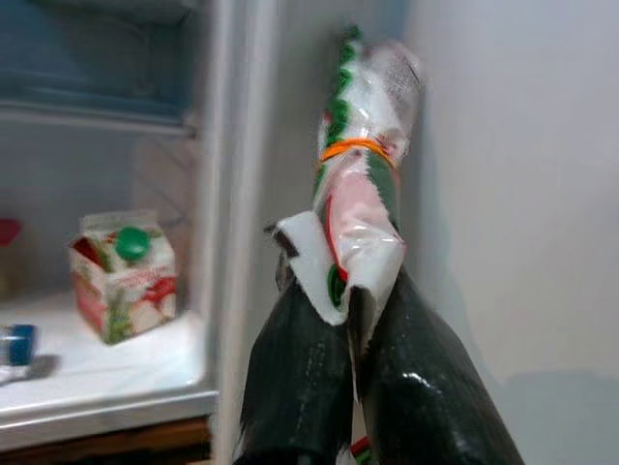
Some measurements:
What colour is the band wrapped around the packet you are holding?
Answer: Orange
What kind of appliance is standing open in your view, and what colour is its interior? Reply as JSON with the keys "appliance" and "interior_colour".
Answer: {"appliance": "refrigerator", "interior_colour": "white"}
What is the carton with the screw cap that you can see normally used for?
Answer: It is normally used for storing and pouring a drink such as juice or milk.
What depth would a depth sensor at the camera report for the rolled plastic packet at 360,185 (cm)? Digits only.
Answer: 8.7
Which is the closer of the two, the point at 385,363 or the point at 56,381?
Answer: point at 385,363
